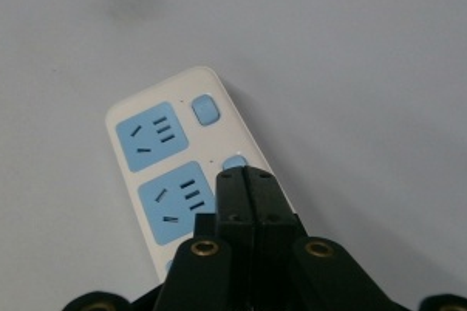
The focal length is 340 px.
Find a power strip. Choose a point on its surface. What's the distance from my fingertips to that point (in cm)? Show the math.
Where the fingertips would meet: pixel (234, 188), depth ≈ 11.2 cm
Power strip: pixel (180, 133), depth ≈ 18.0 cm
Ahead = object depth − fingertip depth = 18.0 − 11.2 = 6.8 cm
Right of the fingertips ≈ -2.4 cm
Down from the fingertips ≈ -2.5 cm
Distance = √(ahead² + right² + down²) = √(6.8² + (-2.4)² + (-2.5)²) = 7.6 cm
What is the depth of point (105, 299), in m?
0.06
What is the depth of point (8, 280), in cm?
19.6
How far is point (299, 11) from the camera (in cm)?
23.5
